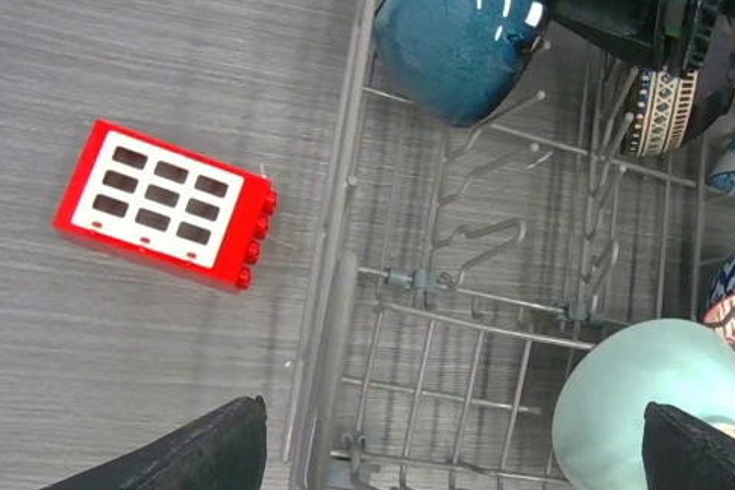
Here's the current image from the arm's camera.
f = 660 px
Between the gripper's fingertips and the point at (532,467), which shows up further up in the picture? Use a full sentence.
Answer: In the picture, the gripper's fingertips appear further up.
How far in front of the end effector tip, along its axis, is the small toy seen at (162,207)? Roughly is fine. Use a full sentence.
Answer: The fingertips would draw even with the small toy seen at (162,207) after a forward move of 0.20 m.
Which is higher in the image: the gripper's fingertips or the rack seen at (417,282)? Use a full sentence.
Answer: In the image, the rack seen at (417,282) appears higher than the gripper's fingertips.
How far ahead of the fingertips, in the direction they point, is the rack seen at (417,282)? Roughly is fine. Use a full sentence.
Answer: Moving straight along its axis, the tool tip reaches the level of the rack seen at (417,282) after 0.17 m.
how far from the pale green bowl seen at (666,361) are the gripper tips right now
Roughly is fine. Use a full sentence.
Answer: The pale green bowl seen at (666,361) lies roughly 0.21 m from the fingertips.
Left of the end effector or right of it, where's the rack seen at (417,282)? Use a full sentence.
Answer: In the photo, the rack seen at (417,282) is found to the left of the gripper.
